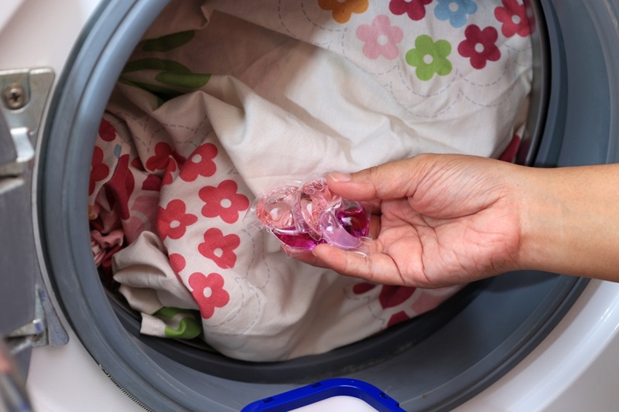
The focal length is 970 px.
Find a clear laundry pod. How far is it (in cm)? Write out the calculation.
Pixel: (312, 217)
Edge pixels: (251, 208), (369, 226)
Apparent size = √((369 − 251)² + (226 − 208)²) = 119 px
Real size ≈ 7.0 cm
Depth = focal length × real size / apparent size = 970 × 7.0 / 119 = 57.1 cm
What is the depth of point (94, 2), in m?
0.429
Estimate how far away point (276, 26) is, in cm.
56.3
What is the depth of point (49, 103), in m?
0.431
